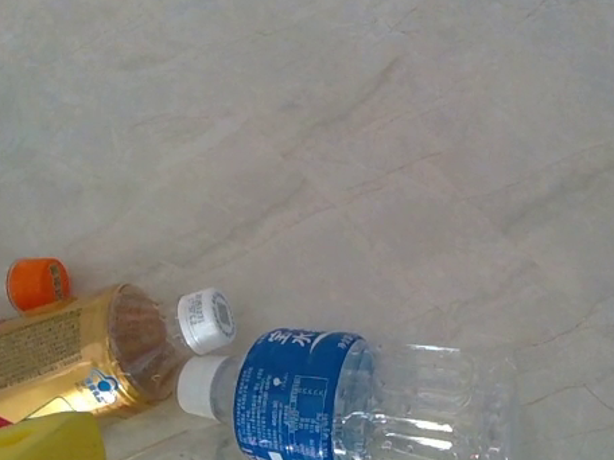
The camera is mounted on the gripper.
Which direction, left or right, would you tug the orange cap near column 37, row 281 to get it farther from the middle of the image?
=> Left.
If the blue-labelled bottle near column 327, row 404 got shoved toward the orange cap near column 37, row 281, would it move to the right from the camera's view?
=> No.
